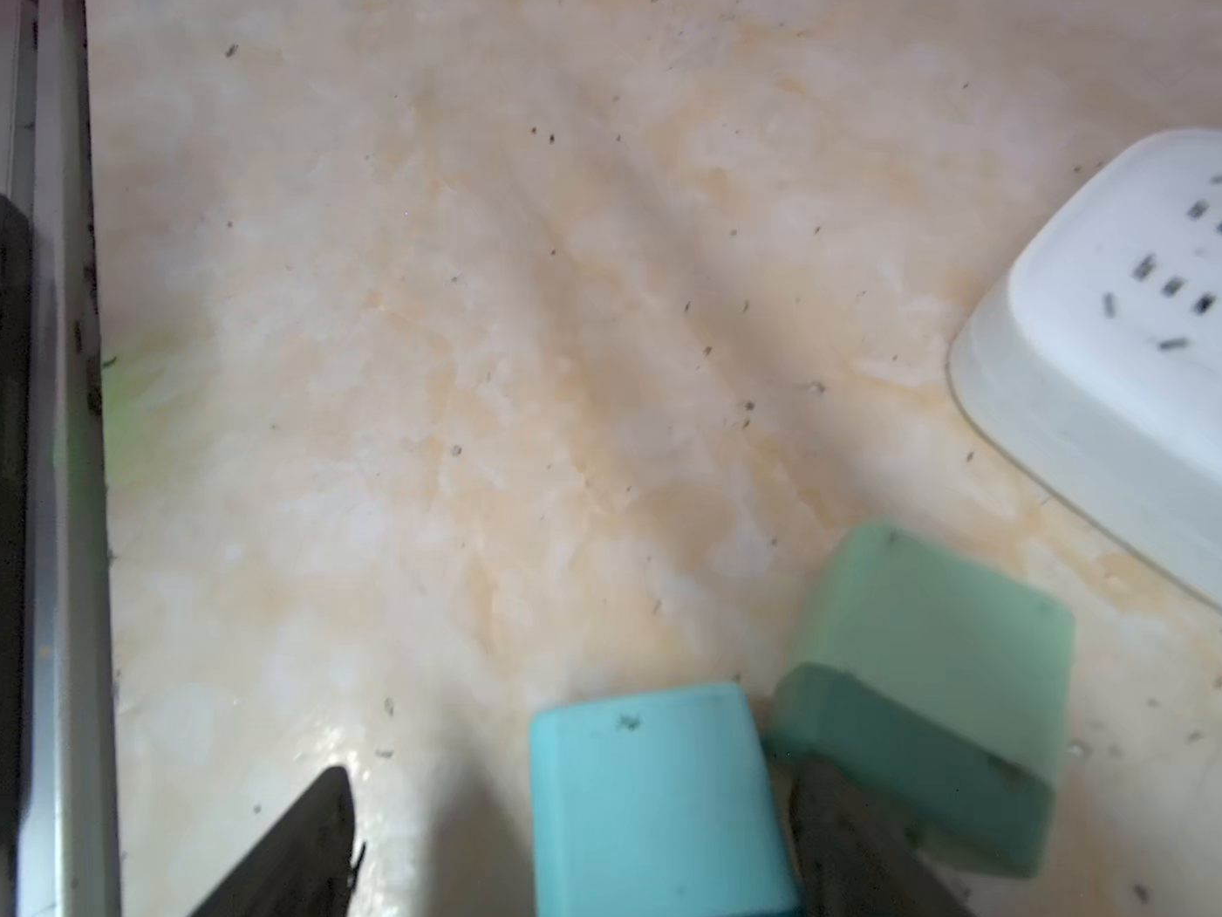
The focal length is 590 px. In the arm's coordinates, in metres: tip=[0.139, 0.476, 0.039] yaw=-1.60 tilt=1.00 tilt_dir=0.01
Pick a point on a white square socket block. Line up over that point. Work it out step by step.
White square socket block: pixel (1174, 353)
Where the gripper would land: (559, 801)
Gap right in the image ≈ 0.128 m
Gap up in the image ≈ 0.075 m
Image right, in the arm's axes = (cos(yaw), sin(yaw)) = (cos(-1.60), sin(-1.60)) = (-0.029, -1.000)
Image up, in the arm's axes = (-sin(yaw), cos(yaw)) = (1.000, -0.029)
Move = gap right * image right + gap up * image up = 0.128 * (-0.029, -1.000) + 0.075 * (1.000, -0.029) = (0.071, -0.130) m
New position = tip + move = (0.139, 0.476) + (0.071, -0.130) = (0.210, 0.346) m
Length of the move = sqrt(0.071^2 + (-0.130)^2) = 0.148 m
Already lined up (within 0.02 m)? 0.148 >= 0.02, so no
